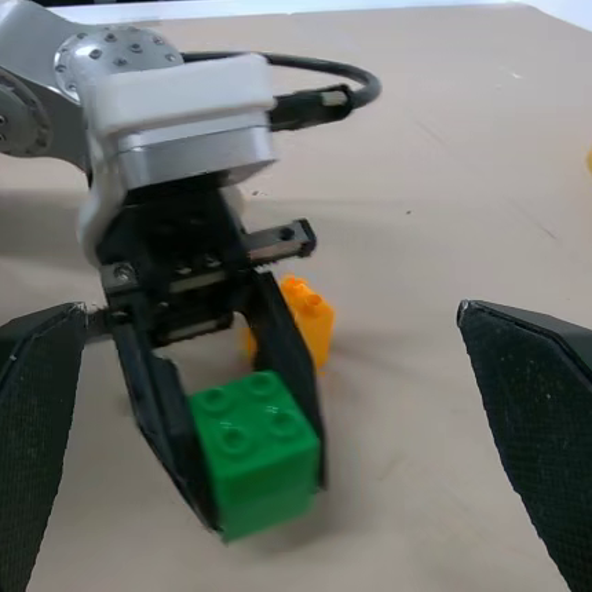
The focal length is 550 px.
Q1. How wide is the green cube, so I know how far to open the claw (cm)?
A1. around 3.2 cm

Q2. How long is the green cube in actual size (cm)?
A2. around 4.6 cm

